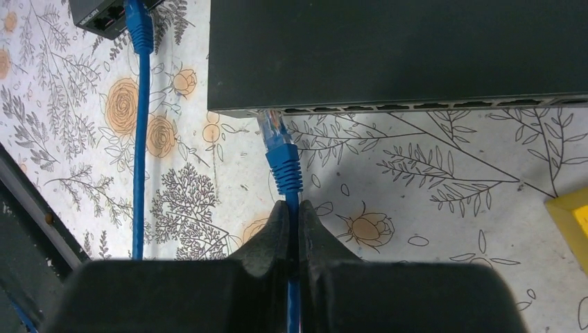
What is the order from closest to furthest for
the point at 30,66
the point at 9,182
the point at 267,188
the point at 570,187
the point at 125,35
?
the point at 570,187 → the point at 267,188 → the point at 125,35 → the point at 30,66 → the point at 9,182

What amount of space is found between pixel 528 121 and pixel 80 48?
0.949 ft

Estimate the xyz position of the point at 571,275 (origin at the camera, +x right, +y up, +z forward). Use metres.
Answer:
(0.102, -0.039, 0.110)

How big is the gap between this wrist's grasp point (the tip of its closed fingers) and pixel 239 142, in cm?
5.0

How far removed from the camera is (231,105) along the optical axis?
0.456ft

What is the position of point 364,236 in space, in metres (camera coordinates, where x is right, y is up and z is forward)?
(0.032, -0.032, 0.141)

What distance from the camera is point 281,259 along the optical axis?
79 millimetres

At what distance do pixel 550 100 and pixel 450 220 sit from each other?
5.6cm

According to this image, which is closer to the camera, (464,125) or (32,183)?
(464,125)

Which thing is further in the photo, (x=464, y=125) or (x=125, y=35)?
(x=125, y=35)

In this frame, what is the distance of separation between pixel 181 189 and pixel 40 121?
16.6 cm

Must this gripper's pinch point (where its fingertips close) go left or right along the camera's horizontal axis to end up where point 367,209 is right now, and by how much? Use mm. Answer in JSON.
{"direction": "right", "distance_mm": 34}

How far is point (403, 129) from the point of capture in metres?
0.134

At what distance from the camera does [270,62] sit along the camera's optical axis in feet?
0.432

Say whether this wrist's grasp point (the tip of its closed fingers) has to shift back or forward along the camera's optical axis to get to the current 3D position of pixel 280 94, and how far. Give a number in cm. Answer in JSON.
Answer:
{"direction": "back", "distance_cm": 1.9}

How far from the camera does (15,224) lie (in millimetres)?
264

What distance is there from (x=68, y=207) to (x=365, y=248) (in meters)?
0.233

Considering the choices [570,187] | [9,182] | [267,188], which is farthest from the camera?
[9,182]

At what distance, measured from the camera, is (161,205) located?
194mm

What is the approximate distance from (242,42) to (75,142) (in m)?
0.178

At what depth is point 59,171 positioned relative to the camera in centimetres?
24.0

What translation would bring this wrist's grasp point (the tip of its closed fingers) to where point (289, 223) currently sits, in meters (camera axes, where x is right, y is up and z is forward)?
(-0.002, -0.001, -0.040)

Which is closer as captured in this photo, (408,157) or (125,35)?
(408,157)

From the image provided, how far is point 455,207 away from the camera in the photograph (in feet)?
0.413

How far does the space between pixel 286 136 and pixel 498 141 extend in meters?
0.087

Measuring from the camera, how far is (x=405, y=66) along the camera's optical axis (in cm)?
10.9

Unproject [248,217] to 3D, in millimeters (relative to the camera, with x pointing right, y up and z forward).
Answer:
(-27, -26, 167)
